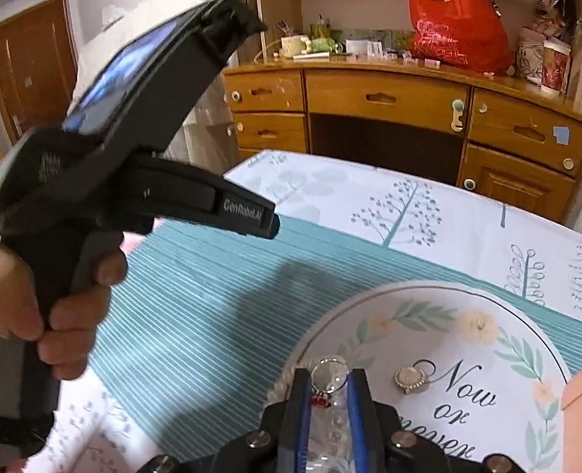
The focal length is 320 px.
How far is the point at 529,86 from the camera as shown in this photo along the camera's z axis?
2.176 ft

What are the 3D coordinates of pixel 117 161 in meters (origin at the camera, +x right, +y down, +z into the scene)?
(-0.054, -0.026, 0.086)

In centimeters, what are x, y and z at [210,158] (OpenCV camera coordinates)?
(-33.5, -33.1, 125.8)

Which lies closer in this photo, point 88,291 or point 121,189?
point 121,189

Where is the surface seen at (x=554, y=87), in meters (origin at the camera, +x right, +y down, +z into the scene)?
(0.744, -0.505, 0.619)

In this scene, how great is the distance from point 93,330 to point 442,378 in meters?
0.193

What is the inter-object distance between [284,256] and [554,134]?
30.47 inches

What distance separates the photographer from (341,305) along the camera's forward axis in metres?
0.220

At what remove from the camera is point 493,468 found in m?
0.047

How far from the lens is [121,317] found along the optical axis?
245 millimetres

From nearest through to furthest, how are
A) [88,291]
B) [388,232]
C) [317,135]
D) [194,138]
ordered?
[88,291], [388,232], [317,135], [194,138]

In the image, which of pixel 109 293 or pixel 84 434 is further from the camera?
pixel 84 434

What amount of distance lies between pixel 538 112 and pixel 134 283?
2.899ft

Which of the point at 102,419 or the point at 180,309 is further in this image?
the point at 180,309

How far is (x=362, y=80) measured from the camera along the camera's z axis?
2.660 ft

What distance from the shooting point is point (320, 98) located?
91.6 cm

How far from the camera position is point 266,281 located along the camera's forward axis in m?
0.251

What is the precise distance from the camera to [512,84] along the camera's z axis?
64.9 centimetres

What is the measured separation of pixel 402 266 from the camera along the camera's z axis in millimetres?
242

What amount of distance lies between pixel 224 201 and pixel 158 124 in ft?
0.128

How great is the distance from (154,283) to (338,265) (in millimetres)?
167

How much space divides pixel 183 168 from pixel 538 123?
84.7 cm

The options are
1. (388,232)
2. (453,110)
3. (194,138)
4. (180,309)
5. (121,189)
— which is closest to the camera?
(121,189)
